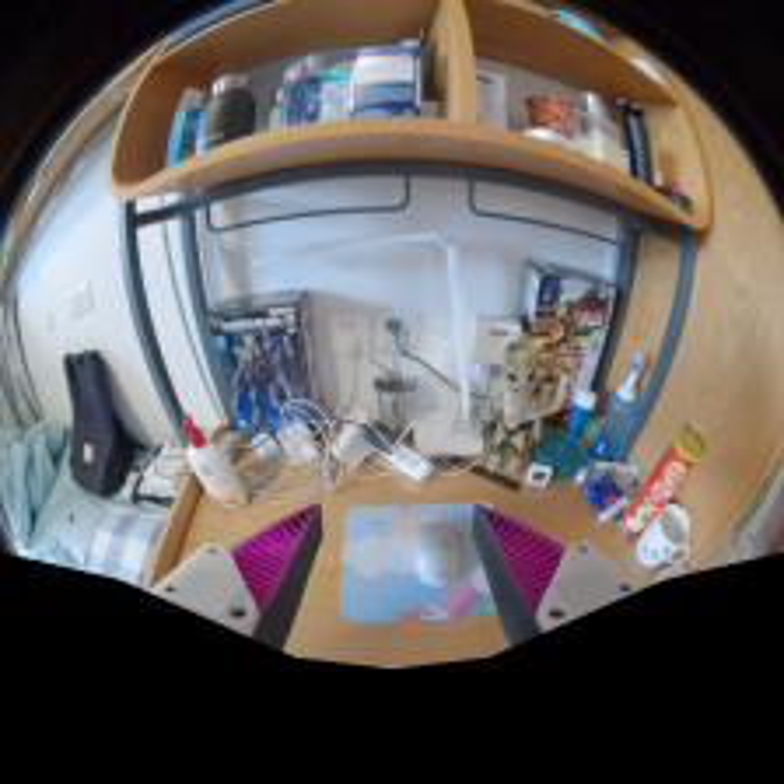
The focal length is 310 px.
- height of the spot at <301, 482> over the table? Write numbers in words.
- Zero millimetres.
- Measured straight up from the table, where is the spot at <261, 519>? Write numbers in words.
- Zero millimetres.
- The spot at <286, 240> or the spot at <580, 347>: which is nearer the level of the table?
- The spot at <580, 347>.
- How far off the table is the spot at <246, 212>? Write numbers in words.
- Four hundred seventy-two millimetres.
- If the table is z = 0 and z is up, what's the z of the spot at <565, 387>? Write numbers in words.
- One hundred eighteen millimetres.
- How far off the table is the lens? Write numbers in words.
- Four hundred fifty-one millimetres.
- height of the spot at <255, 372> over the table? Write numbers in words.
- One hundred seventy-five millimetres.
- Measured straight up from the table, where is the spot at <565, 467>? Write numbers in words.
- Thirty millimetres.
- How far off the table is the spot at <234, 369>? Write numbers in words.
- One hundred eighty-four millimetres.
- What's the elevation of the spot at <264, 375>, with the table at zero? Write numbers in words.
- One hundred sixty-six millimetres.
